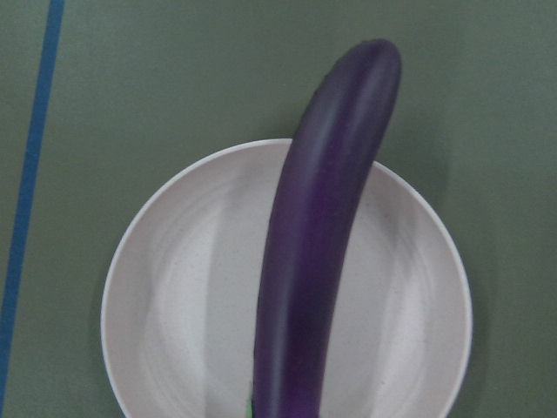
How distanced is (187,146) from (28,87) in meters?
0.115

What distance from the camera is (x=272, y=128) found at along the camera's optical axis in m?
0.248

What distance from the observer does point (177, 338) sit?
24.4 centimetres

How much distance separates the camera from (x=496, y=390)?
234mm

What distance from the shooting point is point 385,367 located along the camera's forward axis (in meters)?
0.234

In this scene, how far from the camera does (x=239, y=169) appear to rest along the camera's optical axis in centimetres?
23.0

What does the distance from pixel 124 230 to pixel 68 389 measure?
0.108 m

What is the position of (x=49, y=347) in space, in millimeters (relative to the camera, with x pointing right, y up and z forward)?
(-147, -88, 259)

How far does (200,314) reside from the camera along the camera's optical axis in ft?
0.805

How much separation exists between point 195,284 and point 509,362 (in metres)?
0.190

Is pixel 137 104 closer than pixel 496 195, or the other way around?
pixel 496 195

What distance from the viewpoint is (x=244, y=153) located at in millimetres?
224

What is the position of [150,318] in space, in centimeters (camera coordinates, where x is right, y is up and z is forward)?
(-7.6, -6.4, 24.1)

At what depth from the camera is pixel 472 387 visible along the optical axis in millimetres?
235

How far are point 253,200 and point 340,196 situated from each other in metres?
0.081

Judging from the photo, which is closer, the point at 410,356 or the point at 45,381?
the point at 410,356

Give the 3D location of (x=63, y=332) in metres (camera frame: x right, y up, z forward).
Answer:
(-0.138, -0.078, 0.258)

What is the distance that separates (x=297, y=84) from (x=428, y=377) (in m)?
0.186

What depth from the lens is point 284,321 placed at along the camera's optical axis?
18.3 cm

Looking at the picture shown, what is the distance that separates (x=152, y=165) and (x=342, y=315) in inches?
5.85
